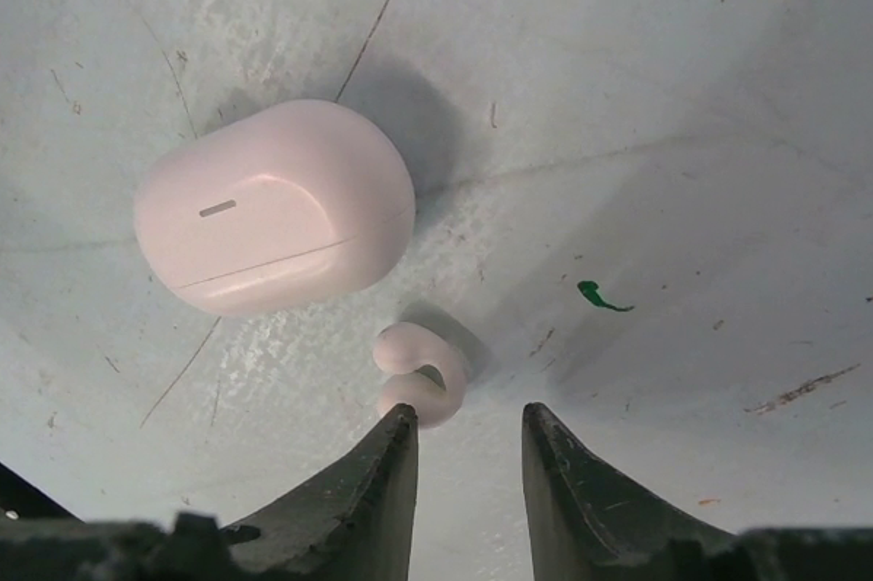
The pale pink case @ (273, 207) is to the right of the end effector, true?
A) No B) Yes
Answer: A
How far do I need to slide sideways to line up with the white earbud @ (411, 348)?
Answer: 1.3 centimetres left
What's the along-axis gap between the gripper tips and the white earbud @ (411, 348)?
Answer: 1.3 centimetres
